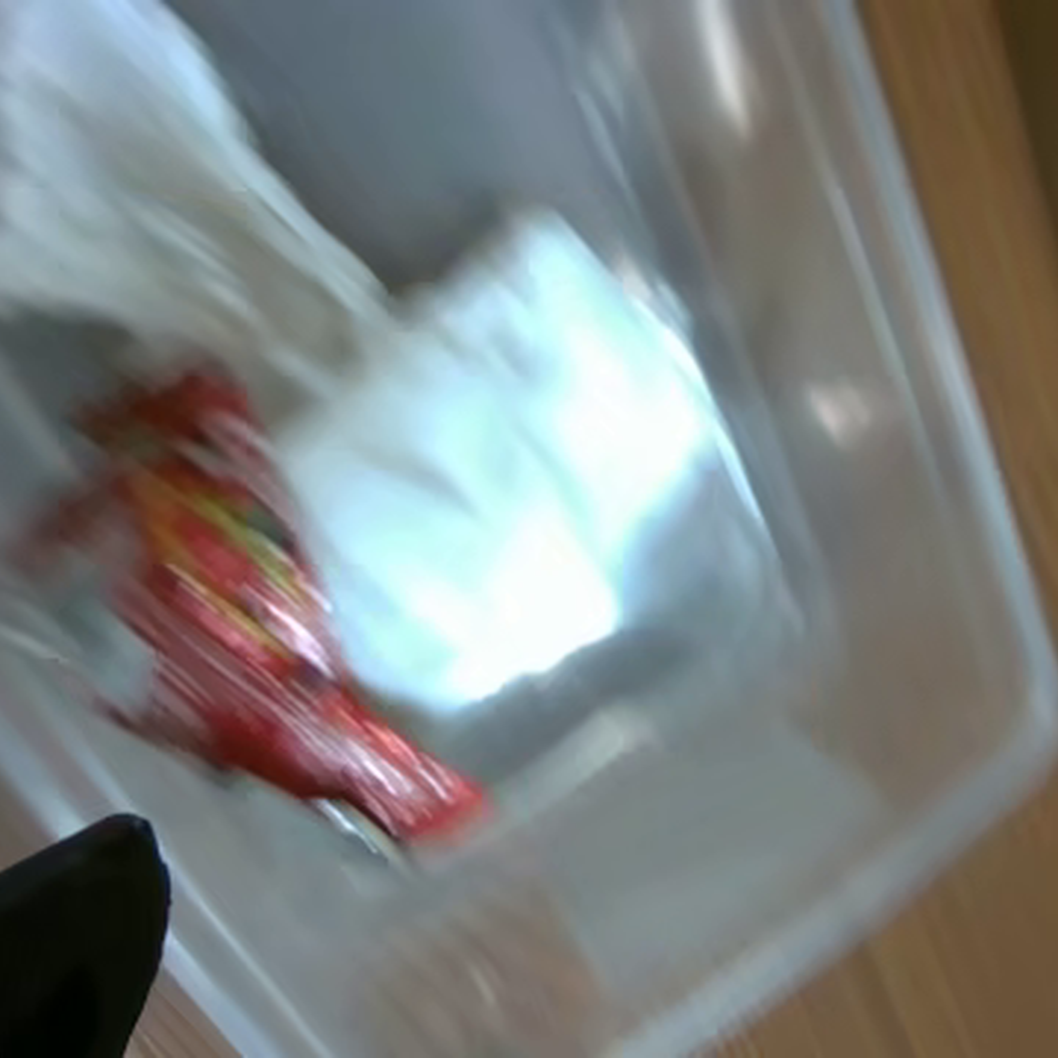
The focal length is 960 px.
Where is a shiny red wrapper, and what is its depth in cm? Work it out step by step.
Position in the image: (248, 700)
Edge pixels: (91, 412), (320, 799)
Size in the image = √((320 − 91)² + (799 − 412)²) = 450 px
Physical size ≈ 10.0 cm
Depth = focal length × physical size / size in the image = 960 × 10.0 / 450 = 21.3 cm
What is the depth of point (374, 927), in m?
0.285
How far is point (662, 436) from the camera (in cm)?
25.5
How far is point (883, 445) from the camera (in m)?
0.242
